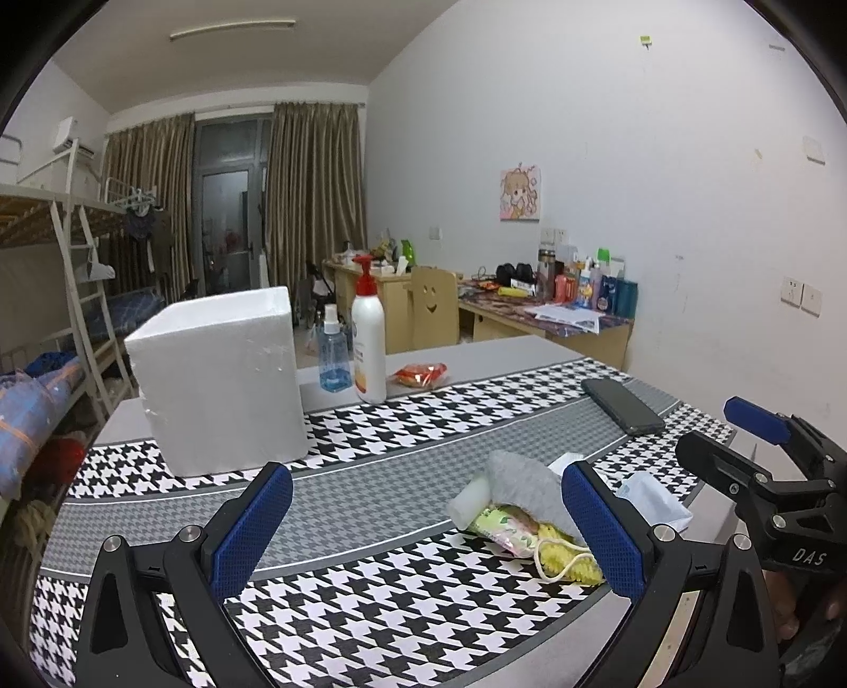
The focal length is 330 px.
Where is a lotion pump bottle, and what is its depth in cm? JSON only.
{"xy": [368, 333], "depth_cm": 40.6}
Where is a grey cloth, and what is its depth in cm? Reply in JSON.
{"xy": [521, 489], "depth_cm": 23.5}
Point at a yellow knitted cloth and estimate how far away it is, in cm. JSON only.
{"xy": [566, 563], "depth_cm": 18.0}
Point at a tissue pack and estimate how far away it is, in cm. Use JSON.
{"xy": [503, 529], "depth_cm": 21.2}
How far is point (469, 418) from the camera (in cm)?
41.7
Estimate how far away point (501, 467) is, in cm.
26.2
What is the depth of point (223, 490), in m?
0.263
